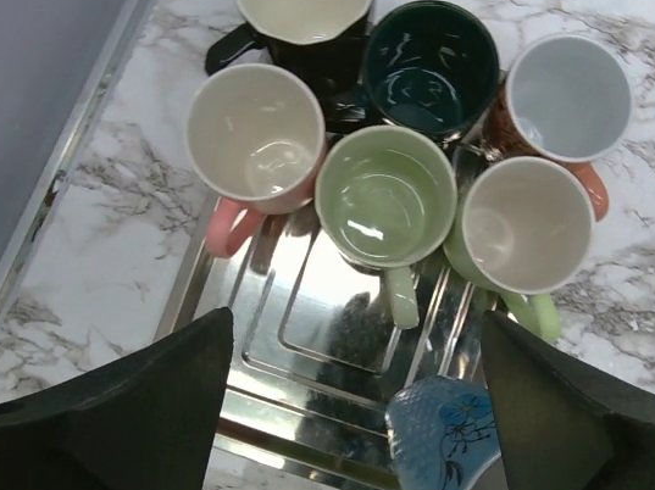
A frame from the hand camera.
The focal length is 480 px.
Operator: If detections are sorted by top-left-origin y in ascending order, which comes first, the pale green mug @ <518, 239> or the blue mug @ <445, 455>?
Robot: the pale green mug
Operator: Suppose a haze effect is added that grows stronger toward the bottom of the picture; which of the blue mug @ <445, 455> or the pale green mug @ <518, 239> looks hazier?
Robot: the blue mug
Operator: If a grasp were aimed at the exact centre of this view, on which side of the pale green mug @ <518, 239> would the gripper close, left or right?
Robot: left
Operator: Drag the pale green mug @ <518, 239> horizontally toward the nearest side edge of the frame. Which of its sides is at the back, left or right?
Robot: left
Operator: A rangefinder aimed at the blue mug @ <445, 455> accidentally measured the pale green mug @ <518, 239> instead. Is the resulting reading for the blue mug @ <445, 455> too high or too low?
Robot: too high
